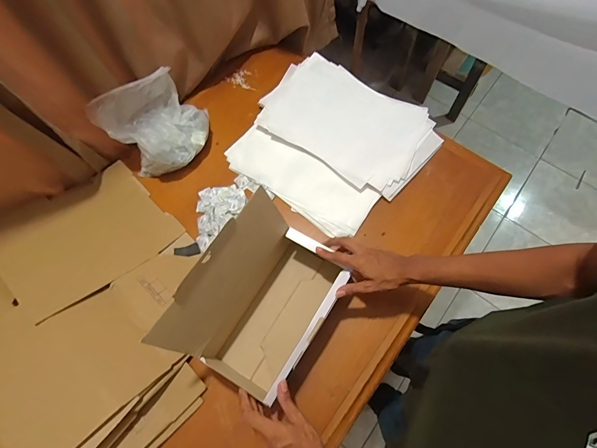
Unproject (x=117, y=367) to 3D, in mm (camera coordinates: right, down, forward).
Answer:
(-323, 256, 616)

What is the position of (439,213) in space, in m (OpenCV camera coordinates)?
(0.322, -0.024, 0.748)

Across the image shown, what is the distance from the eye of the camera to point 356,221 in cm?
75.0

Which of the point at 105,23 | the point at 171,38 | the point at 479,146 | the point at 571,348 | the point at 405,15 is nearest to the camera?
the point at 571,348

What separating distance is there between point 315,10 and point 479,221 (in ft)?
2.56

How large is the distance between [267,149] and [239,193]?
13.3 cm

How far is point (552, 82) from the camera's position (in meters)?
0.87

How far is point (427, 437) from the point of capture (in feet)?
1.24

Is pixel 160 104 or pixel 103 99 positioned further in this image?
pixel 160 104

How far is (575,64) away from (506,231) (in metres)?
0.90

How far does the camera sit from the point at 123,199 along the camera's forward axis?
0.80m

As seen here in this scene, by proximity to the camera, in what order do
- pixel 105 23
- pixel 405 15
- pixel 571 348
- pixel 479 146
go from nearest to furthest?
pixel 571 348, pixel 105 23, pixel 405 15, pixel 479 146

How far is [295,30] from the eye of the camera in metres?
0.88

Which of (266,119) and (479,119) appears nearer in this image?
(266,119)

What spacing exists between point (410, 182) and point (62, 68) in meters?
0.74

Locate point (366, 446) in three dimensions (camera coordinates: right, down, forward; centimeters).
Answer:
(26.3, 84.7, 127.0)

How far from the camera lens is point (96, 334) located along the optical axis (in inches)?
25.08

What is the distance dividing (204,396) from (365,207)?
50.6cm

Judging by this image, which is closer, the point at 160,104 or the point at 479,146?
the point at 160,104

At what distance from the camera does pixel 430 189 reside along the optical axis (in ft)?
2.53

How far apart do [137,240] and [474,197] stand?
76.7 cm

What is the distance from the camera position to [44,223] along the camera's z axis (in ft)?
2.46

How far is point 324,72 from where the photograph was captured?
895mm
